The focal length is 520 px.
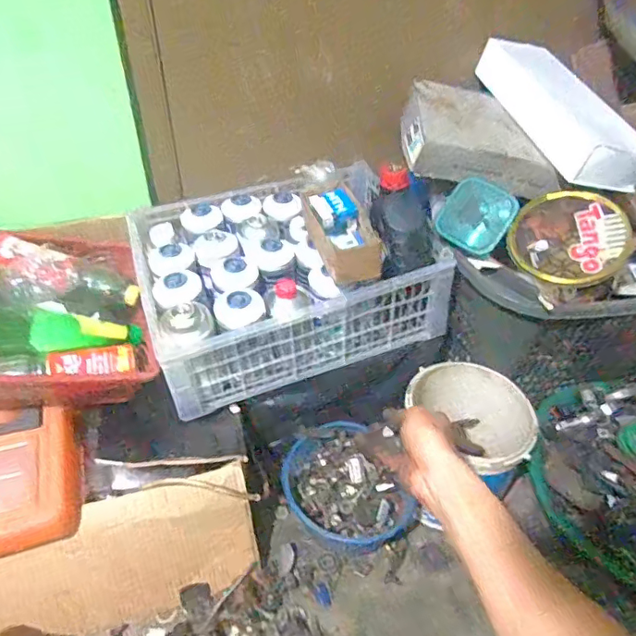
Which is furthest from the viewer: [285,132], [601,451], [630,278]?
[285,132]

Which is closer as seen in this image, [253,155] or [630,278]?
[630,278]

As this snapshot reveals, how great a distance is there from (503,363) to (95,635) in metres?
0.684

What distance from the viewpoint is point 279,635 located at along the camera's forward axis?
0.683 m

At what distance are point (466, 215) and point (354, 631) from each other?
586 millimetres

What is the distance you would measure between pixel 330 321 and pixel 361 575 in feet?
1.209

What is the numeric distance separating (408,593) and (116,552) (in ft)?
1.331

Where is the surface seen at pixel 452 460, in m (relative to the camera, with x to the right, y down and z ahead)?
(0.123, 0.130, 0.477)

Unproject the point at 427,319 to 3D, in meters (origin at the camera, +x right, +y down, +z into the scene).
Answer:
(0.166, 0.002, 0.792)

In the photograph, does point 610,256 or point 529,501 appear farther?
point 529,501

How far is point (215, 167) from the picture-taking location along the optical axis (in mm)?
874

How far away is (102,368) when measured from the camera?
26.02 inches

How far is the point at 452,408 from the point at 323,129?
0.536m

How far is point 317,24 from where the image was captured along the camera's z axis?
0.835m

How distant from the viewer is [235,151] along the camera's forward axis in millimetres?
882

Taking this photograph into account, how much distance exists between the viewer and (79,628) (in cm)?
67.9

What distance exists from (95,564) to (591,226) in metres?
0.788

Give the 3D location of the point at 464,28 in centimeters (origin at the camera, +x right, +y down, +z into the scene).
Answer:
(23.9, -47.4, 85.4)

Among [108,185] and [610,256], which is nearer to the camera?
[610,256]

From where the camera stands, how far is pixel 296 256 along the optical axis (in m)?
0.751

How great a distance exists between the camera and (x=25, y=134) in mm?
773

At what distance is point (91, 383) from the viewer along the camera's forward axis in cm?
63.9

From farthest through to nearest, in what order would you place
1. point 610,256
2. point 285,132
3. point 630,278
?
point 285,132, point 630,278, point 610,256
